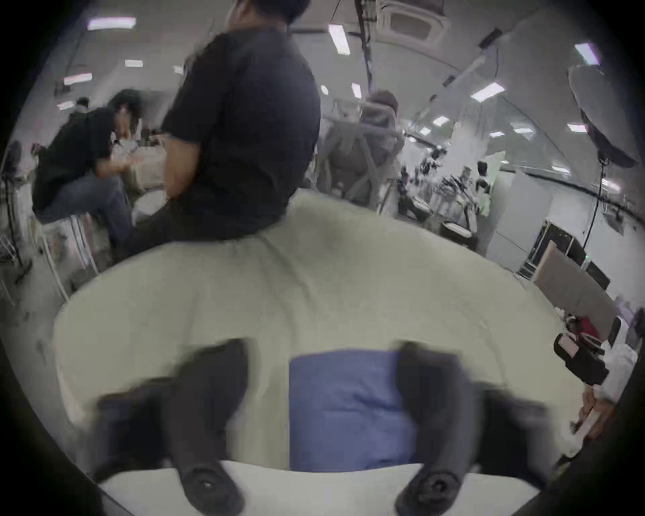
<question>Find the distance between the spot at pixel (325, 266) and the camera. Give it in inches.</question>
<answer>Roughly 16.8 in from the viewpoint.</answer>
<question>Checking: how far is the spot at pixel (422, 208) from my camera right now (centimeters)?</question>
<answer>It's roughly 335.6 cm from the lens.</answer>
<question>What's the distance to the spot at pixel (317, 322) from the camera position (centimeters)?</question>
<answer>About 28.8 cm.</answer>
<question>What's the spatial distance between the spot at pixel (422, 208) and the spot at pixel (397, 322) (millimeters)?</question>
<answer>Close to 3699 mm.</answer>
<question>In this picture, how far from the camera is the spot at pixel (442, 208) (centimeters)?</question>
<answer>I'd estimate 338.4 cm.</answer>
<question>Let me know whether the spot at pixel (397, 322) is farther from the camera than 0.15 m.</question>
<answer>Yes</answer>
